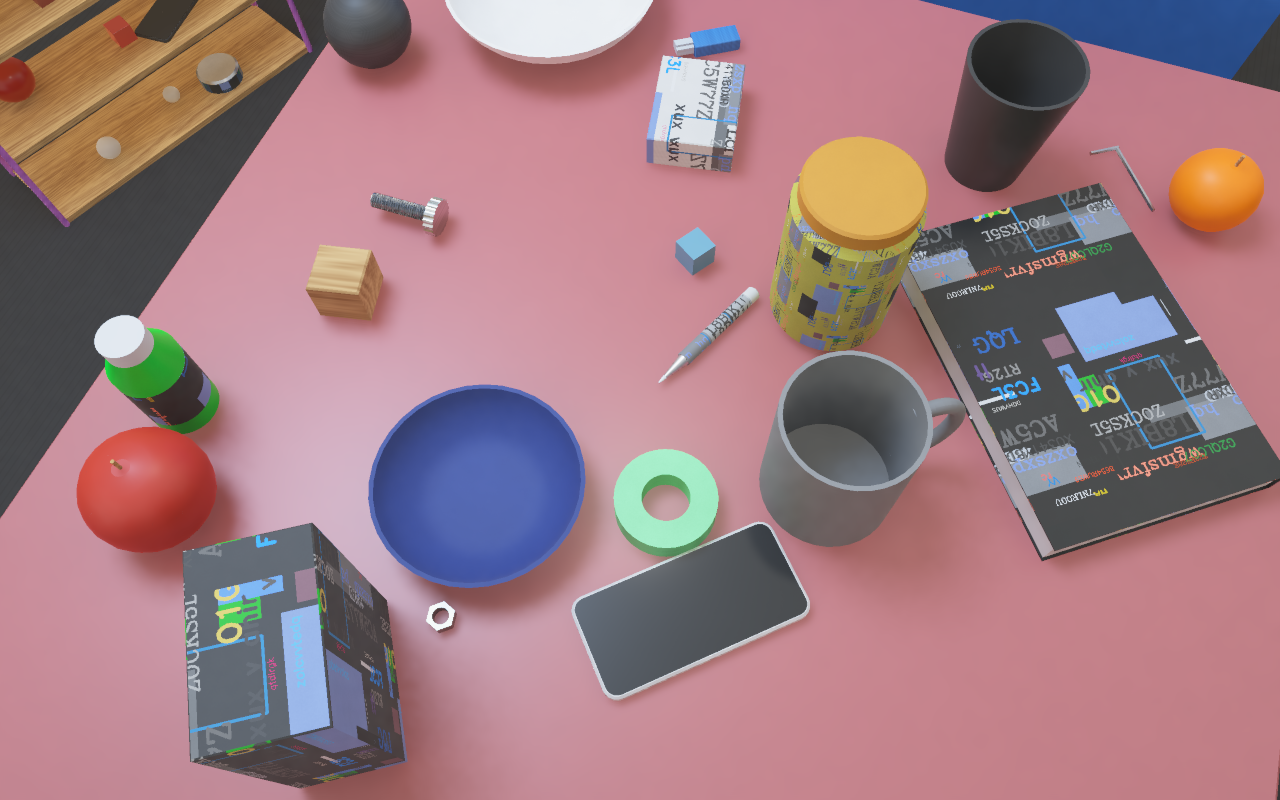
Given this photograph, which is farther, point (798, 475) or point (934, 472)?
point (934, 472)

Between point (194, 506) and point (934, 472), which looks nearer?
point (194, 506)

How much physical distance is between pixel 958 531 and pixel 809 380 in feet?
0.491

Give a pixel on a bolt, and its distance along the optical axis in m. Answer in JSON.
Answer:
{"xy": [417, 211], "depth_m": 0.735}

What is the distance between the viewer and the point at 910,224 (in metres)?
0.583

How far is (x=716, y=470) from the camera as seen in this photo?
66.3cm

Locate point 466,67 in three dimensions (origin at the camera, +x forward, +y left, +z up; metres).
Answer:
(0.822, 0.146, 0.279)

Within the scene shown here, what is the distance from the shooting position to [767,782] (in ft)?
1.895

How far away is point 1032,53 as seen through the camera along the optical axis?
0.716 meters

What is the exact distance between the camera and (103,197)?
74.90 inches

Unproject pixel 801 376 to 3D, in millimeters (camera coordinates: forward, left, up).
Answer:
(586, -97, 14)

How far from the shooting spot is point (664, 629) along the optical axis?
0.609m

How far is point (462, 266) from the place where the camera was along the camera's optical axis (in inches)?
28.98

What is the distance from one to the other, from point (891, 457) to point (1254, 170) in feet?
1.138

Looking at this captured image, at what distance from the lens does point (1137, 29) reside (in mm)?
1114

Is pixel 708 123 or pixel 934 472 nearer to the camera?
pixel 934 472

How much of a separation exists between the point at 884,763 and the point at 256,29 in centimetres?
204.0

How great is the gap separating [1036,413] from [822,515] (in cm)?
17.8

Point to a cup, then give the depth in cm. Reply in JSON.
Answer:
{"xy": [1019, 77], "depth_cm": 73.5}
